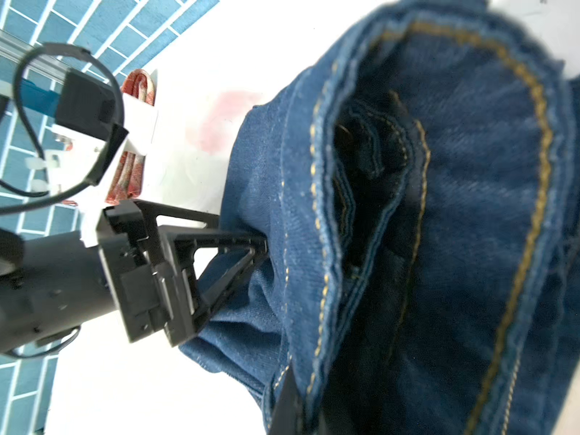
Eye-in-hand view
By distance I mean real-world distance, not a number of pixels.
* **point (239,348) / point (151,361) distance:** 8 in.
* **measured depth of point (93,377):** 16 in.
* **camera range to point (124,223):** 7 in.
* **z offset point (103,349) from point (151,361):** 4 in.
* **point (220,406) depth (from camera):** 9 in.
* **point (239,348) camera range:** 7 in.
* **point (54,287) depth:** 6 in.
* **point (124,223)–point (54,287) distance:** 2 in.
